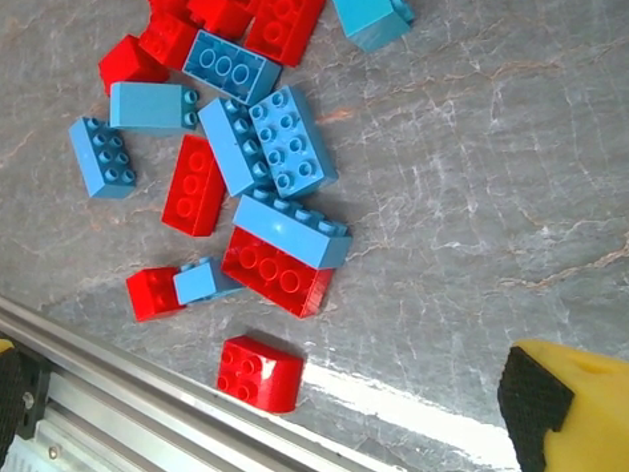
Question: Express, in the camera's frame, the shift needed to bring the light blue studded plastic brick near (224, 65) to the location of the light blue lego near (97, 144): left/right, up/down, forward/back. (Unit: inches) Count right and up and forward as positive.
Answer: [-4.0, -2.0, 2.0]

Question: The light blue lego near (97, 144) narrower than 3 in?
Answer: Yes

